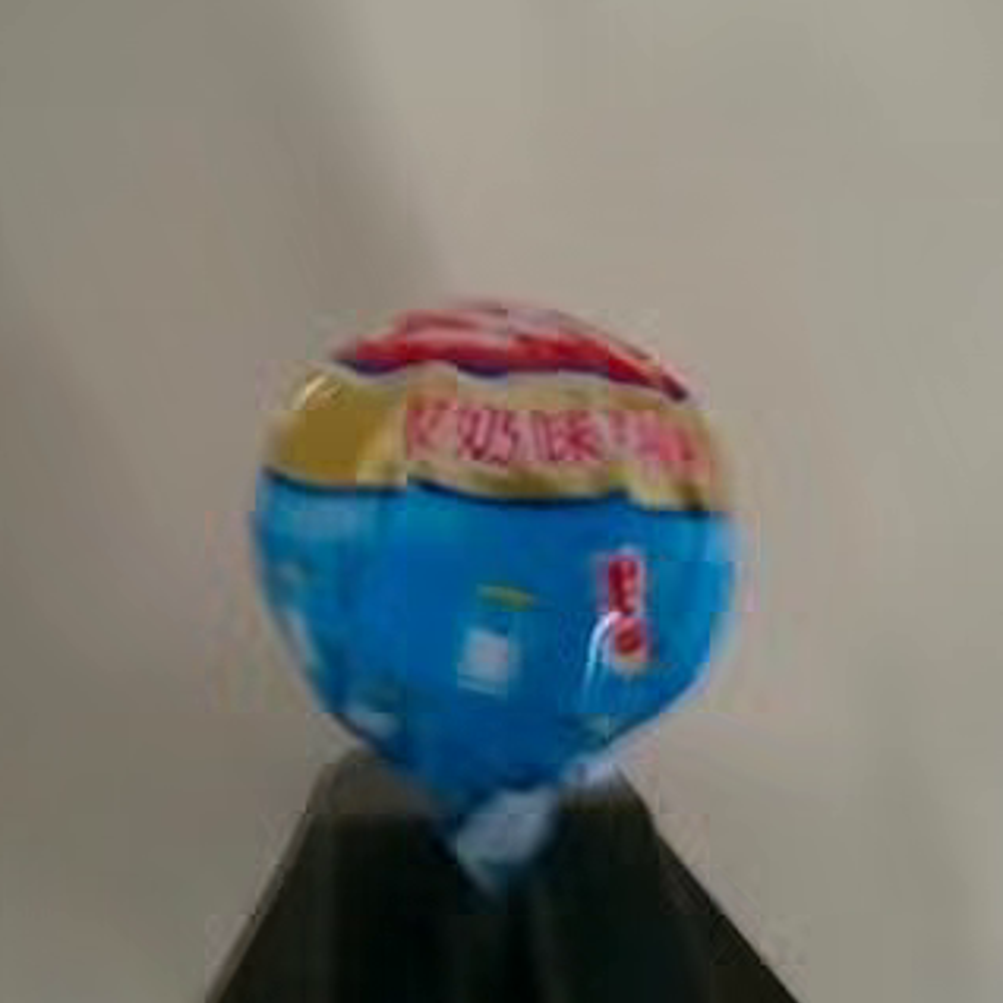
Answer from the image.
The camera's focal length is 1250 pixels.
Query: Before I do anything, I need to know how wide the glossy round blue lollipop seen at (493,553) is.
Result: approximately 3.0cm
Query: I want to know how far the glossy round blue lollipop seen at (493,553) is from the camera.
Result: approximately 6.9cm
